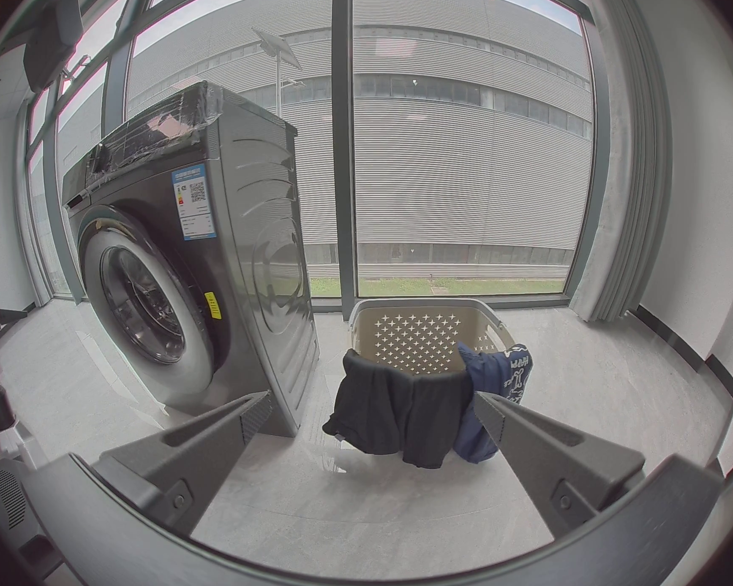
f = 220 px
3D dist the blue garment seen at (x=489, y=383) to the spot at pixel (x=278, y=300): 48.2 cm
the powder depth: Not visible
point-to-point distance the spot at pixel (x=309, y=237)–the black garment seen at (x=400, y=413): 90.4 cm
